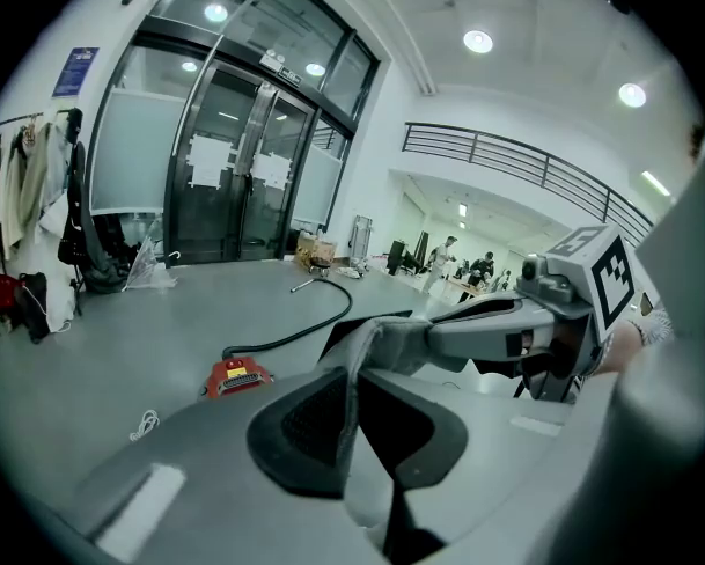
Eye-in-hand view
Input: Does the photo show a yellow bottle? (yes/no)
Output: no
Input: Point to the vacuum cleaner.
Output: x=236, y=375
Input: dist pixel x=333, y=152 to pixel x=359, y=228 (m)?
Output: 1.61
Input: What's the camera's distance to pixel x=360, y=222 (m)?
Output: 3.59
